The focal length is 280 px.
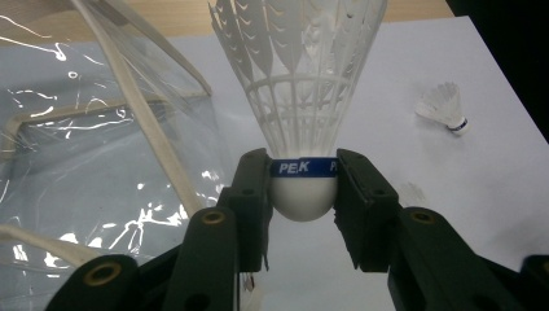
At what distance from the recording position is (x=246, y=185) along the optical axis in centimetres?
8.1

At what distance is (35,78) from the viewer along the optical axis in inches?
12.47

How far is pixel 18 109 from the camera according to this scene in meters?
0.302

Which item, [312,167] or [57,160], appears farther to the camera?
[57,160]

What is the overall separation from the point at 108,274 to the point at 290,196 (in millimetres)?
55

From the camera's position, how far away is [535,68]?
23.26 inches

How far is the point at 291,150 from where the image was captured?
9.2 cm

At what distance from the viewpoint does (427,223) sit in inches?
2.65

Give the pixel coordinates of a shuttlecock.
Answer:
(302,83)

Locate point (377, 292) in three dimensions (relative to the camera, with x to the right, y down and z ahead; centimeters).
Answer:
(12.1, 16.1, 33.0)

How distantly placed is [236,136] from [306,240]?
0.496 feet

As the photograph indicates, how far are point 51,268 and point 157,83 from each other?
223 mm

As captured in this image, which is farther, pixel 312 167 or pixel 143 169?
pixel 143 169

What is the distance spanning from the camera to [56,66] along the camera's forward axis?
326 mm

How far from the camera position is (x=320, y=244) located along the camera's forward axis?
333mm

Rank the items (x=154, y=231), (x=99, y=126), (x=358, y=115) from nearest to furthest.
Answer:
(x=154, y=231), (x=99, y=126), (x=358, y=115)

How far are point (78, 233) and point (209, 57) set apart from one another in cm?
25.7

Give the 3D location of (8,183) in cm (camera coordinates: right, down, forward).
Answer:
(-26.5, 2.7, 27.7)
